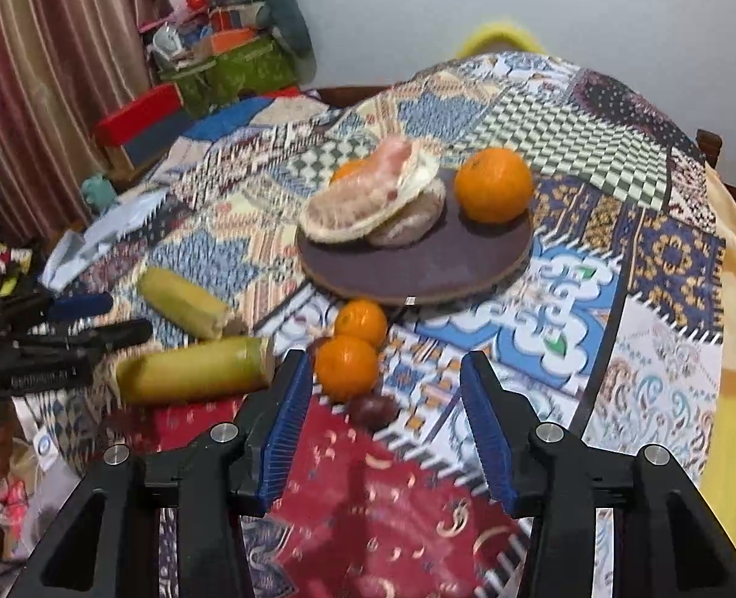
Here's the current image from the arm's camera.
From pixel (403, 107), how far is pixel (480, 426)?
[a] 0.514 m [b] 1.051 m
[a]
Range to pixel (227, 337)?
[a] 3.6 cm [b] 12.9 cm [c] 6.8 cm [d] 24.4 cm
[d]
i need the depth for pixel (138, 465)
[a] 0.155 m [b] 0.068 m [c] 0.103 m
[b]
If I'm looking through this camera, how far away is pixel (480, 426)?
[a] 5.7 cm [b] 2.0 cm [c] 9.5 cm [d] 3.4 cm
[c]
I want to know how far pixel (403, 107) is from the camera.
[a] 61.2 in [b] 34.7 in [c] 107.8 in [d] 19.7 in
[d]
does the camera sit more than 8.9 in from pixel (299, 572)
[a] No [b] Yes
[a]
